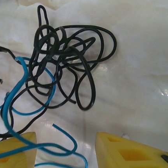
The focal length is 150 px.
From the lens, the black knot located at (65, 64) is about 11 centimetres away.
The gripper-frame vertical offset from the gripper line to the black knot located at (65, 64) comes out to 4 centimetres up.
